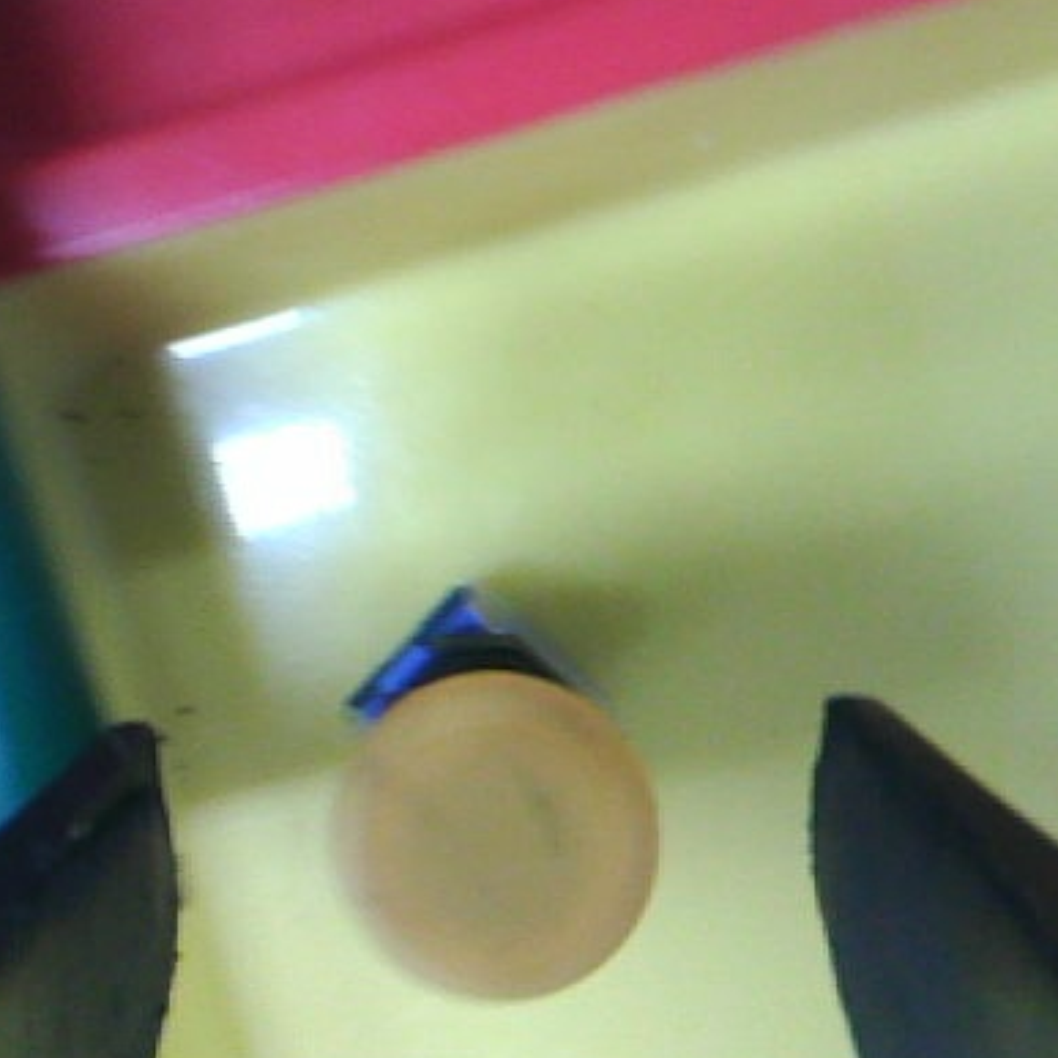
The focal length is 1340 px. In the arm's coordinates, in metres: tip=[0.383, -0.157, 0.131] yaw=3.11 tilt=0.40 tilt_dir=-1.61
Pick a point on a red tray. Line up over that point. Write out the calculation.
Red tray: at (146, 31)
Spot straight below the gripper: (511, 740)
Offset right in the picture: about -0.056 m
Offset up in the picture: about 0.105 m
Picture right, in the arm's axes = (cos(yaw), sin(yaw)) = (cos(3.11), sin(3.11)) = (-1.000, 0.032)
Picture up, in the arm's axes = (-sin(yaw), cos(yaw)) = (-0.032, -1.000)
Move = offset right * picture right + offset up * picture up = -0.056 * (-1.000, 0.032) + 0.105 * (-0.032, -1.000) = (0.053, -0.107) m
Goal = tip + move = (0.383, -0.157) + (0.053, -0.107) = (0.436, -0.264) m
Distance to move = sqrt(0.053^2 + (-0.107)^2) = 0.119 m
Lined up already (within 0.02 m)? 0.119 >= 0.02, so no
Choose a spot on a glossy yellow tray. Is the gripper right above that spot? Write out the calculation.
Glossy yellow tray: at (906, 359)
Spot straight below the gripper: (511, 740)
Offset right in the picture: about 0.068 m
Offset up in the picture: about 0.050 m
Picture right, in the arm's axes = (cos(yaw), sin(yaw)) = (cos(3.11), sin(3.11)) = (-1.000, 0.032)
Picture up, in the arm's axes = (-sin(yaw), cos(yaw)) = (-0.032, -1.000)
Move = offset right * picture right + offset up * picture up = 0.068 * (-1.000, 0.032) + 0.050 * (-0.032, -1.000) = (-0.070, -0.048) m
Goal = tip + move = (0.383, -0.157) + (-0.070, -0.048) = (0.313, -0.205) m
Distance to move = sqrt((-0.070)^2 + (-0.048)^2) = 0.085 m
Lined up (within 0.02 m)? 0.085 >= 0.02, so no
